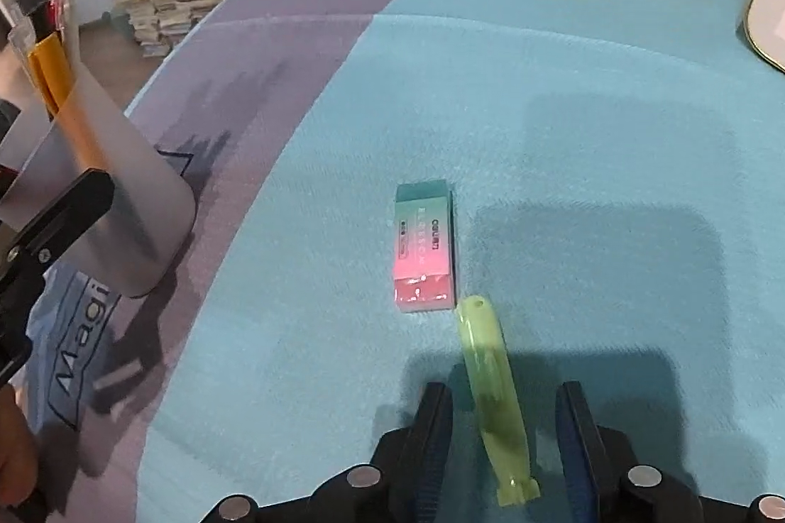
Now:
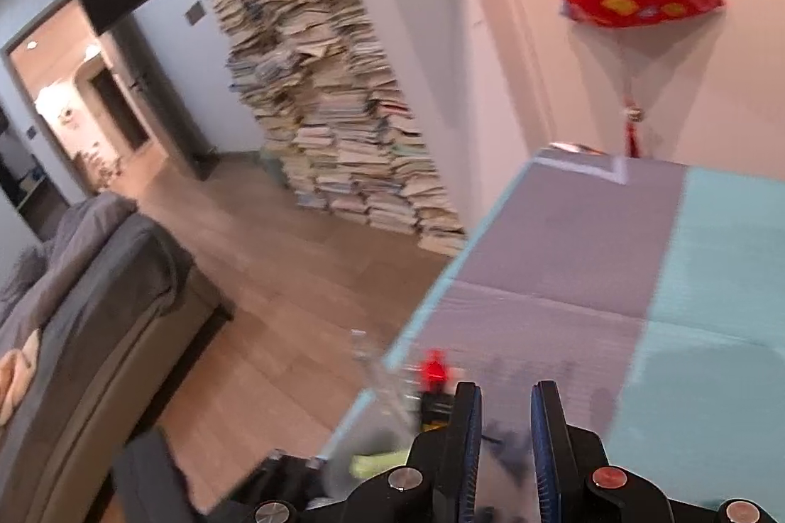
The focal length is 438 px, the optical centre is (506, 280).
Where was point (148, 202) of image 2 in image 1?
[10, 95]
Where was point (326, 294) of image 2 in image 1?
hidden
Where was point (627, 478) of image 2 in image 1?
on the gripper
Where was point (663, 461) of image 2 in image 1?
[355, 147]
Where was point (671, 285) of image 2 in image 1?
out of view
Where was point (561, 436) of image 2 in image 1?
on the gripper
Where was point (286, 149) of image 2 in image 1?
out of view
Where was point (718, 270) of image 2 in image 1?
out of view
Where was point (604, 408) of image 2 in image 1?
[302, 100]
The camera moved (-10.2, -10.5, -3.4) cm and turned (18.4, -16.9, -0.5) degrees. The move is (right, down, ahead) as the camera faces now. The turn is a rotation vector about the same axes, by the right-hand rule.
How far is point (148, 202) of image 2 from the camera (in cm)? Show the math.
In image 1: (10, 95)
Lens distortion: too large to triangulate
Depth by eye ≈ 276.1 cm
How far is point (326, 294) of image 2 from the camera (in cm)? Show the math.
In image 1: hidden, so can't triangulate
Depth by eye ≈ 122.5 cm
